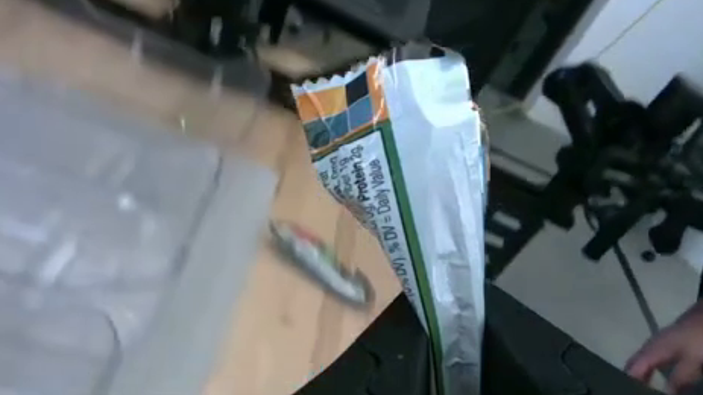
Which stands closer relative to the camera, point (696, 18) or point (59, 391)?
point (59, 391)

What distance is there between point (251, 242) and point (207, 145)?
0.515 feet

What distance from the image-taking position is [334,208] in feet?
2.088

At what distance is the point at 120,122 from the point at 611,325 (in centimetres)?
233.4

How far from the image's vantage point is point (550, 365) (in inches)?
2.50

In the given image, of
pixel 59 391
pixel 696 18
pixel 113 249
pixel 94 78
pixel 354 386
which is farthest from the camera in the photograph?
pixel 696 18

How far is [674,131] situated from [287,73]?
58.8cm

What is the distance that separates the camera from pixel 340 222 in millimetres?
620

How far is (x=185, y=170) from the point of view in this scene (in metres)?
0.568

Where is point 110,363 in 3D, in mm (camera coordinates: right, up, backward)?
(-186, -129, -386)

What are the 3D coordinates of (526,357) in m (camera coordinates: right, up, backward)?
(0.024, -0.022, -0.066)

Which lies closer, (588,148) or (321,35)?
(588,148)

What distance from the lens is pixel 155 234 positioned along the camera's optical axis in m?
0.486

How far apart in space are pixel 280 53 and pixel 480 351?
86.6cm

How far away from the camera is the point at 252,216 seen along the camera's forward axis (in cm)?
56.1

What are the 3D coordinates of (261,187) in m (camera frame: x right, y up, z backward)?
(-0.107, 0.011, -0.604)

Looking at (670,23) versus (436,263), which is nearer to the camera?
(436,263)

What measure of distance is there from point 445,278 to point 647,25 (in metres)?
2.916

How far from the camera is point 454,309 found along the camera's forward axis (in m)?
0.081

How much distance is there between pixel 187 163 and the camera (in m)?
0.580

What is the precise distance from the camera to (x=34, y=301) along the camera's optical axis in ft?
1.303

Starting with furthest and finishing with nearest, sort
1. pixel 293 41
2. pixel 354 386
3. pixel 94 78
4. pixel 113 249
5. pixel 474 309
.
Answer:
pixel 293 41, pixel 94 78, pixel 113 249, pixel 474 309, pixel 354 386

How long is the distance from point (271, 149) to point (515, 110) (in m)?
3.252
